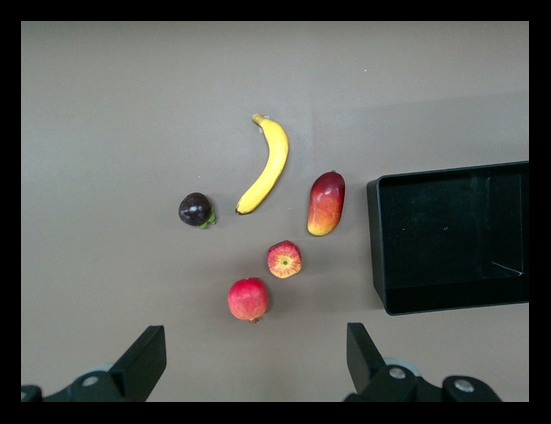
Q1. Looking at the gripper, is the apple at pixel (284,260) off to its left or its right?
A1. right

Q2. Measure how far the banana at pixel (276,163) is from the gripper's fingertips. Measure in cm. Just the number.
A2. 42.9

